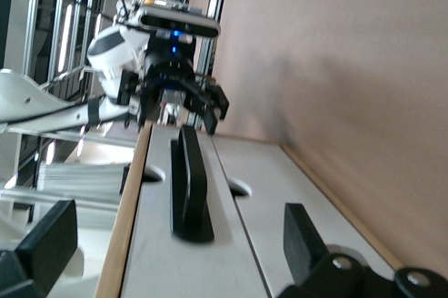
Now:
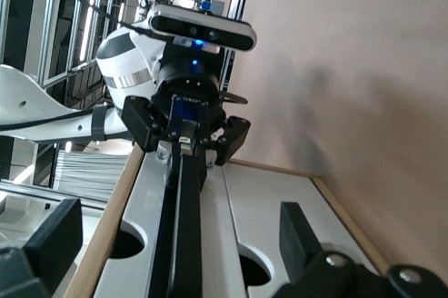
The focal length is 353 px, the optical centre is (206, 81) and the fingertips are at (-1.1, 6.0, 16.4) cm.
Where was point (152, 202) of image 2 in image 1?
[163, 154]
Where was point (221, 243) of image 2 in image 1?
[215, 181]
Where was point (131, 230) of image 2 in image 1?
[151, 173]
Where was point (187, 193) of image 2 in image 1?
[190, 143]
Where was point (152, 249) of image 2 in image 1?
[169, 180]
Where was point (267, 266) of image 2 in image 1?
[247, 191]
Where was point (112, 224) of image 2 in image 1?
[139, 166]
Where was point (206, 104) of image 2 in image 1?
[186, 81]
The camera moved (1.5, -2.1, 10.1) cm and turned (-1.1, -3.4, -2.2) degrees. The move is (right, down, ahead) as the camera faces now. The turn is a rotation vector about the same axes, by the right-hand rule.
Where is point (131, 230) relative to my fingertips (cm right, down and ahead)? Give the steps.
Match in image 1: (151, 173)
Lens distortion: small
With the camera's turn undone = (151, 173) rotated by (1.1, 3.4, 2.2) degrees = (169, 163)
Shift in y = 163 - 230 = -67 px
Pixels from centre = 163 - 81 = 82 px
Depth = (focal length * move down - pixels from centre * move ahead) / shift = (353 * (-2.1) - 82 * 10.1) / (-67) = (-741.3 - 828.2) / (-67) = -1569.5 / (-67) = 23.4 cm
Right of the camera = (x - centre x) * depth / focal length = (131 - 206) * 23.4 / 353 = -5.0 cm
Down from the camera = (y - centre y) * depth / focal length = (230 - 81) * 23.4 / 353 = 9.9 cm
From the fingertips = (right, down, depth) - fingertips = (-5.0, 9.9, 23.4) - (-1.1, 6.0, 16.4) = (-3.9, 3.9, 7.0) cm
If I closed now, would that point be between the fingertips? no
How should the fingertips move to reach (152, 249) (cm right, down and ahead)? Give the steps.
Match in image 1: (169, 180)
Lens distortion: small
With the camera's turn undone = (169, 180) rotated by (1.1, 3.4, 2.2) degrees = (187, 171)
Shift in y = 171 - 249 = -78 px
Pixels from centre = 171 - 81 = 90 px
Depth = (focal length * move down - pixels from centre * move ahead) / shift = (353 * (-2.1) - 90 * 10.1) / (-78) = (-741.3 - 909) / (-78) = -1650.3 / (-78) = 21.2 cm
Right of the camera = (x - centre x) * depth / focal length = (152 - 206) * 21.2 / 353 = -3.2 cm
Down from the camera = (y - centre y) * depth / focal length = (249 - 81) * 21.2 / 353 = 10.1 cm
From the fingertips = (right, down, depth) - fingertips = (-3.2, 10.1, 21.2) - (-1.1, 6.0, 16.4) = (-2.1, 4.1, 4.8) cm
If I closed now, would that point be between the fingertips? no
